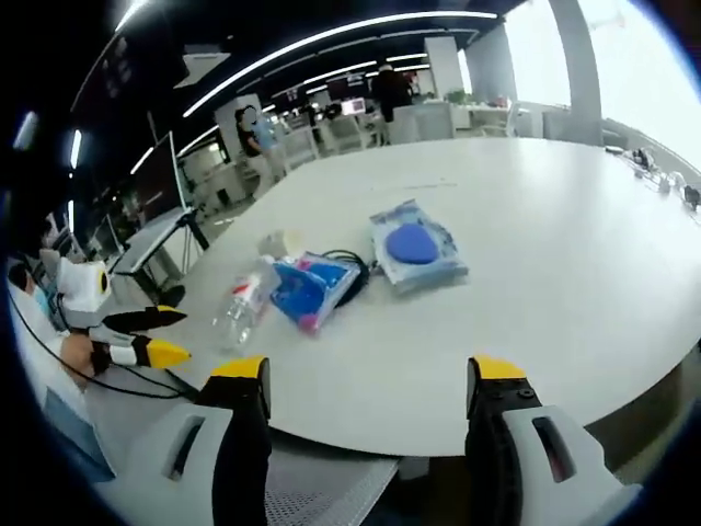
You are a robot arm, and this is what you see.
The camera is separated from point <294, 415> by 20 cm.
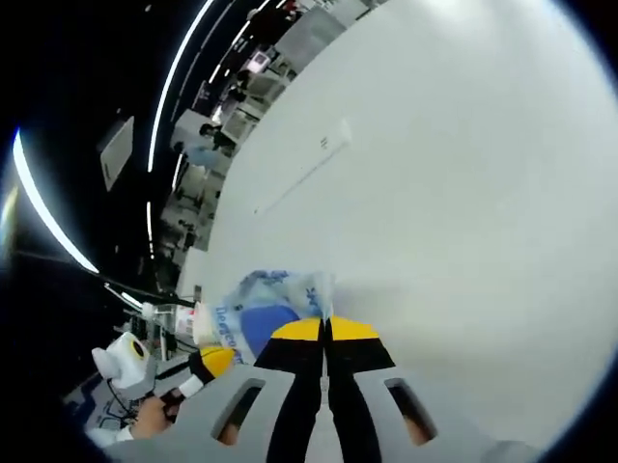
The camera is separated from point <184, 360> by 18 cm.
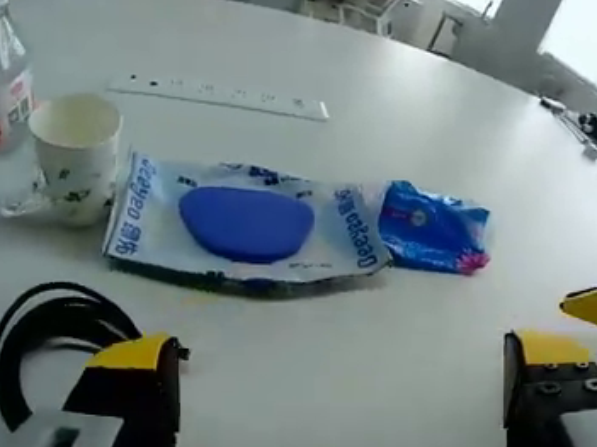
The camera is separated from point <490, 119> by 70 cm.
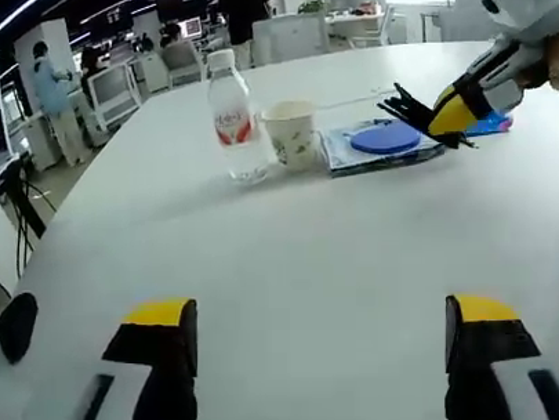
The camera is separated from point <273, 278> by 27 cm.
